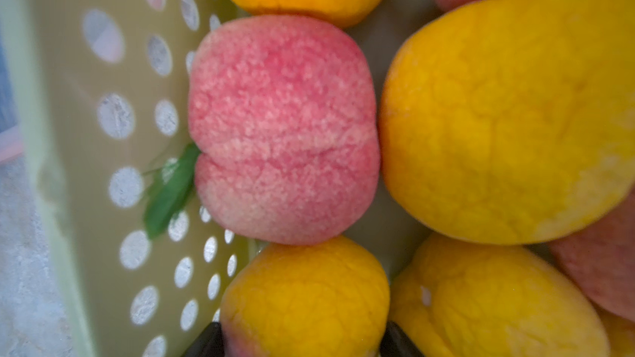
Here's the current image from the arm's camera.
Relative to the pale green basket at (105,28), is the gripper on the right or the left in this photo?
right

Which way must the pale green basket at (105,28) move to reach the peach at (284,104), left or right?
right

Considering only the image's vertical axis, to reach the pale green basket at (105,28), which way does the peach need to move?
up

